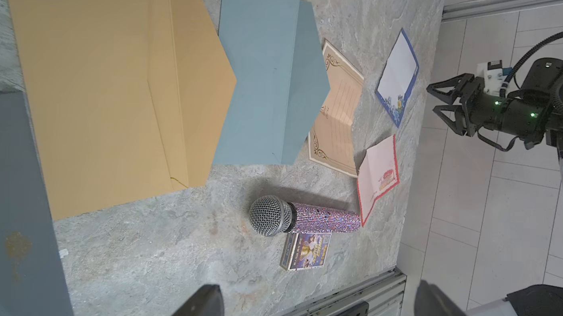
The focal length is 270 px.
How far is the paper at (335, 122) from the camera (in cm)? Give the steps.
Actual size: about 18.0 cm
Opposite edges: (332, 168), (340, 53)
Size in pixels = sqrt((340 - 332)^2 + (168 - 53)^2) = 115 px
Depth = focal length * actual size / size in pixels = 270 * 18.0 / 115 = 42.3 cm
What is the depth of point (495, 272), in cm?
64.0
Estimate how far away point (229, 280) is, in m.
0.35
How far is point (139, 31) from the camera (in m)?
0.25
